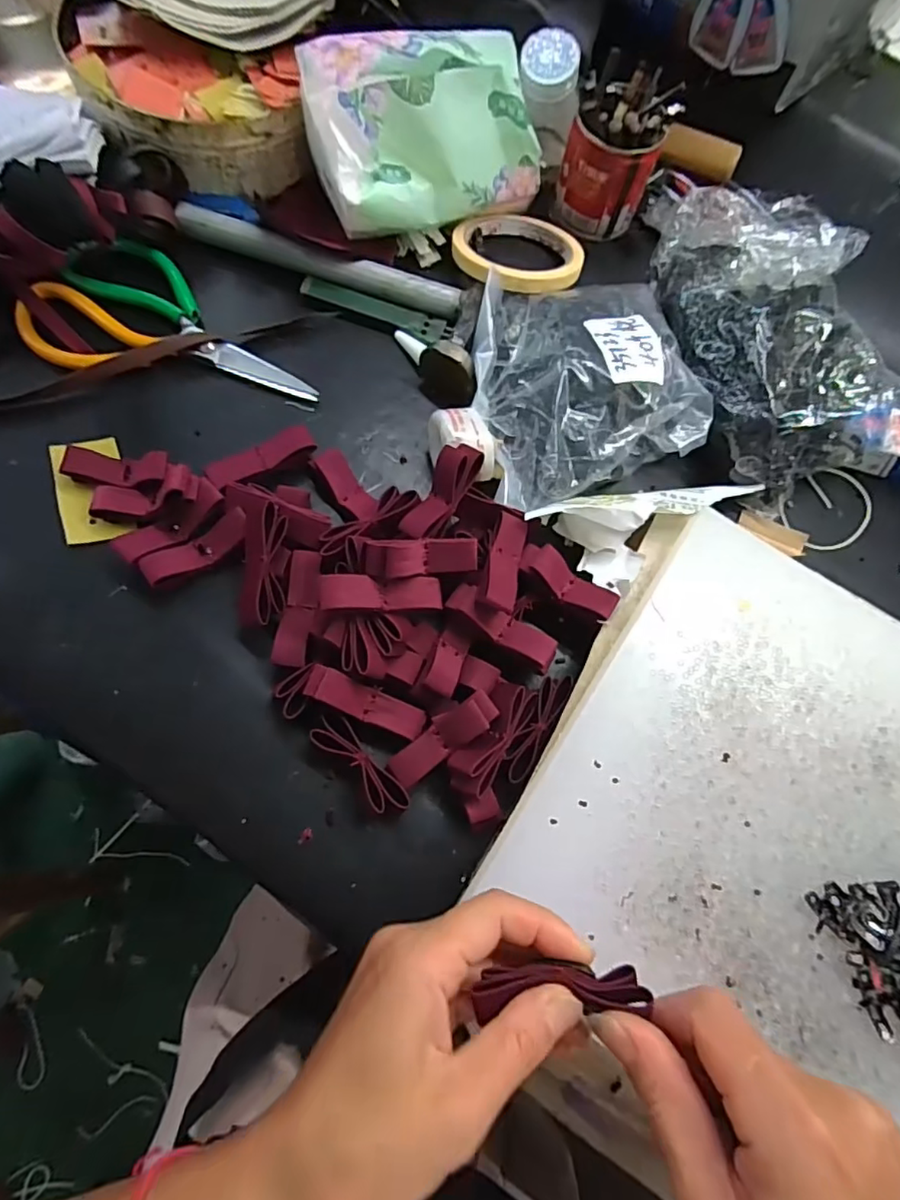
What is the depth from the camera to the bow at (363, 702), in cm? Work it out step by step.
Opposite edges: (307, 676), (422, 729)
Real size parallel to the image plane ≈ 6.6 cm
Size in pixels = √((422 − 307)² + (729 − 676)²) = 127 px
Focal length ≈ 580 px
Depth = focal length × real size ÷ size in pixels = 580 × 6.6 ÷ 127 = 30.1 cm
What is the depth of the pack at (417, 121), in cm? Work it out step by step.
Opposite edges: (305, 136), (537, 138)
Real size parallel to the image plane ≈ 15.4 cm
Size in pixels = √((537 − 305)² + (138 − 136)²) = 232 px
Depth = focal length × real size ÷ size in pixels = 580 × 15.4 ÷ 232 = 38.5 cm
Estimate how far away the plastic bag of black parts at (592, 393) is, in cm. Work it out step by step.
Opposite edges: (473, 402), (712, 402)
Real size parallel to the image plane ≈ 15.4 cm
Size in pixels = 712 − 473 = 239 px
Depth = focal length × real size ÷ size in pixels = 580 × 15.4 ÷ 239 = 37.4 cm
